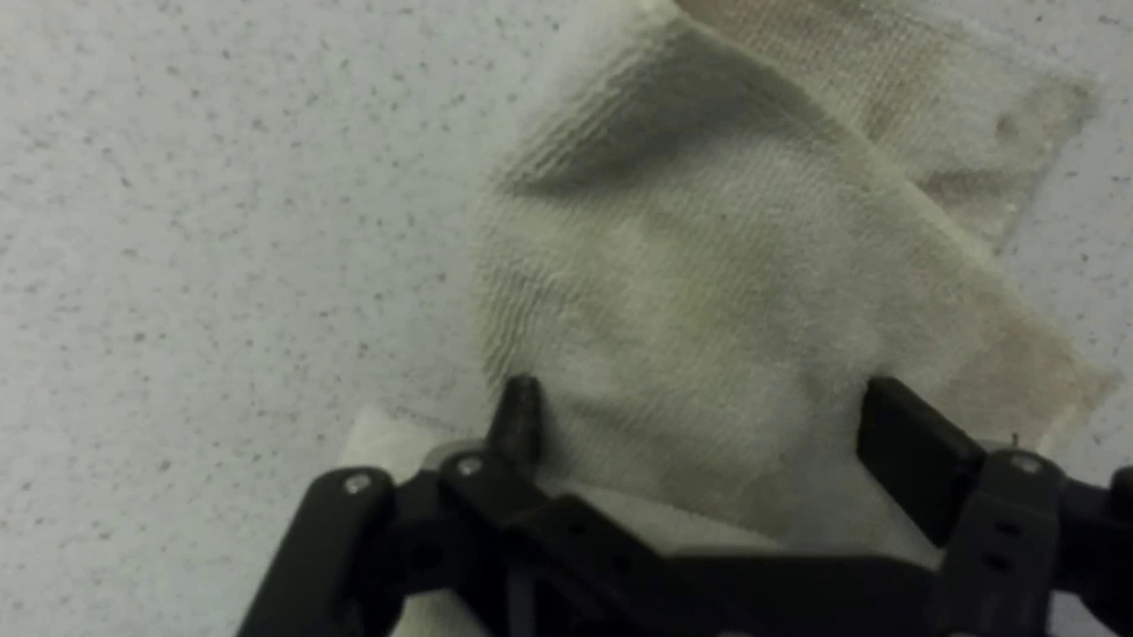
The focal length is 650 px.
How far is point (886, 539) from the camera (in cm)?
17.2
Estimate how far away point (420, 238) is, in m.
0.150
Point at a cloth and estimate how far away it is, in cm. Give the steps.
Position in the image: (776, 157)
Edges: (479, 281), (1005, 281)
Apparent size = 1005 - 479 = 526 px
Actual size ≈ 12.3 cm
Depth = focal length · actual size / apparent size = 650 · 12.3 / 526 = 15.2 cm
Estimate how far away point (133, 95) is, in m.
0.141
